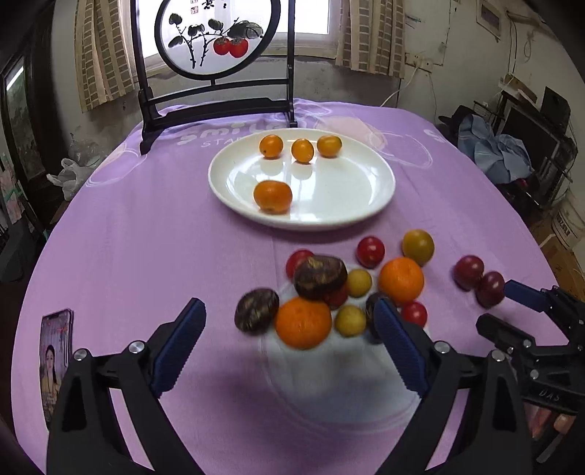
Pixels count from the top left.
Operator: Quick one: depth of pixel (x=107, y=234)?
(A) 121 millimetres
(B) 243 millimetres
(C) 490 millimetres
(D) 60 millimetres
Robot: B
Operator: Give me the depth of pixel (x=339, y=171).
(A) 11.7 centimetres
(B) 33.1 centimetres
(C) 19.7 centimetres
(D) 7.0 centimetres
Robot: B
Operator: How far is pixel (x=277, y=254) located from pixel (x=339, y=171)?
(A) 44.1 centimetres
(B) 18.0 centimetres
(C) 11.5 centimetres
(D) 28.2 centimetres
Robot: B
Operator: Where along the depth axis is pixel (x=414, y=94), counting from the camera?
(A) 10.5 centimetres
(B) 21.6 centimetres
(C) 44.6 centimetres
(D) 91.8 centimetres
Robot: D
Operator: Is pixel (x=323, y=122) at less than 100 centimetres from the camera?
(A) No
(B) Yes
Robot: B
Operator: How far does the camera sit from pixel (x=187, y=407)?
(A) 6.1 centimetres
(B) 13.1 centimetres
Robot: B
